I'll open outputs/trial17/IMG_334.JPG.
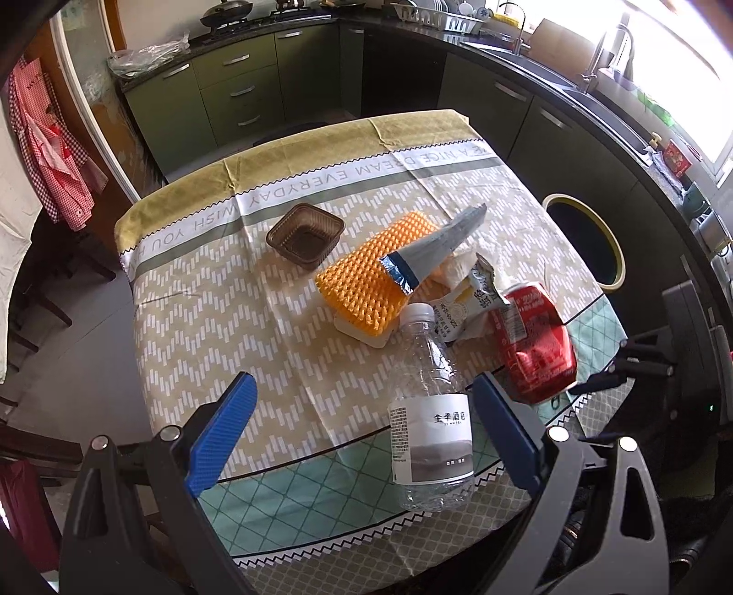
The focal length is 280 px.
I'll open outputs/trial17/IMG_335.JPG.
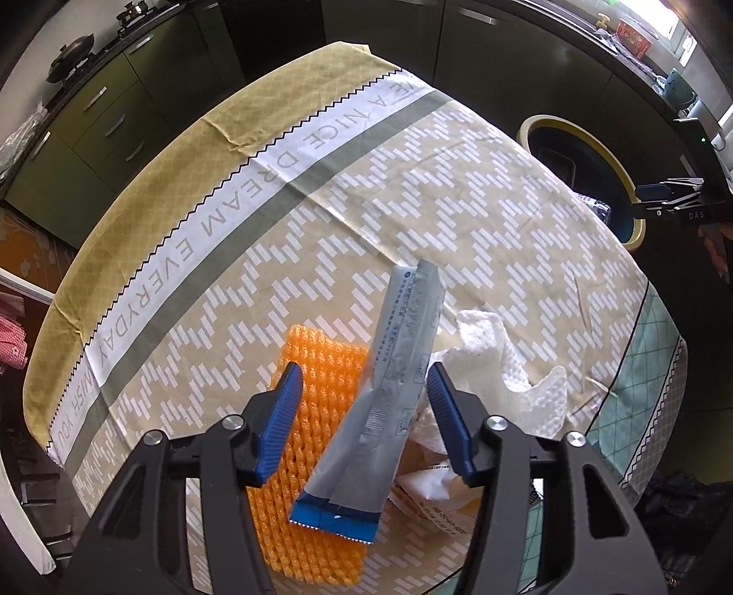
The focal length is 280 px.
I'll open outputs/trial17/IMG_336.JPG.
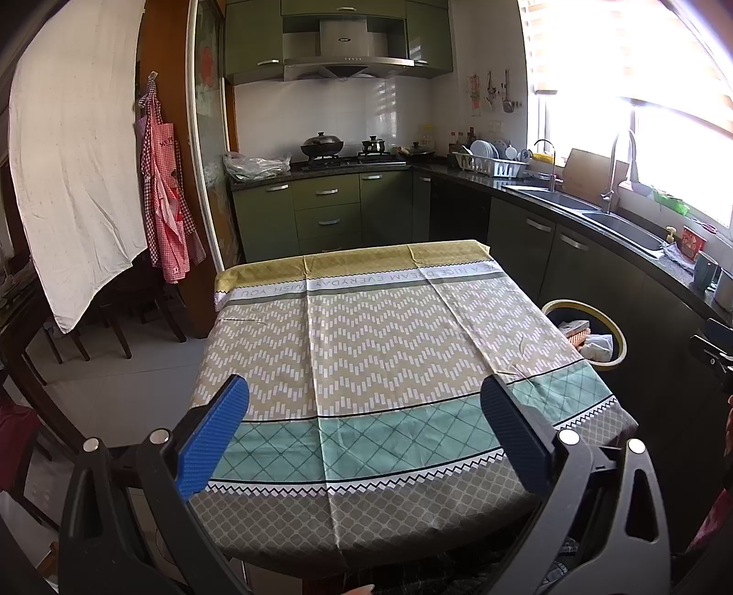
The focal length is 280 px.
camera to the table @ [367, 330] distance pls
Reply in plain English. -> Somewhere near 44.6 centimeters.
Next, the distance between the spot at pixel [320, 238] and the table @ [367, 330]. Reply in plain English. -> I get 164.4 centimeters.
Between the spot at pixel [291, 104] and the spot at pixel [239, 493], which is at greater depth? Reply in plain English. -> The spot at pixel [291, 104] is farther.
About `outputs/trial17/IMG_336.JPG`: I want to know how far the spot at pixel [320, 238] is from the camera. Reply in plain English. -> It's 198.4 centimeters away.
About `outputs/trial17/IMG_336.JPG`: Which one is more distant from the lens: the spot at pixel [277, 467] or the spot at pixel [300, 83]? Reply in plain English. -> The spot at pixel [300, 83].
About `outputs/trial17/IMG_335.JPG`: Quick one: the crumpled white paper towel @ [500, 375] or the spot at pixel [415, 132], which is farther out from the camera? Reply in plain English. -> The more distant is the spot at pixel [415, 132].
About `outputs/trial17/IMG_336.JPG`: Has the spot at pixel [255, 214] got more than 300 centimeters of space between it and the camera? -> nope
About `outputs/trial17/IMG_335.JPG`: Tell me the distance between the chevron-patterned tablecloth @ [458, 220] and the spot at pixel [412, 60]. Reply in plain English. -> That's roughly 72.5 centimeters.
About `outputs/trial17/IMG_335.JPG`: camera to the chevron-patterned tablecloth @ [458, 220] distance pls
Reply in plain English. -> The depth is 18.7 centimeters.
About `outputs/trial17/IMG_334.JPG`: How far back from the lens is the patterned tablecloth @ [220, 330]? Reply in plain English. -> The patterned tablecloth @ [220, 330] sits about 26.8 centimeters away.
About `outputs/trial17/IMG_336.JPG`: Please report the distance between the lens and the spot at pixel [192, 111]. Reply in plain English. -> The depth is 87.4 centimeters.
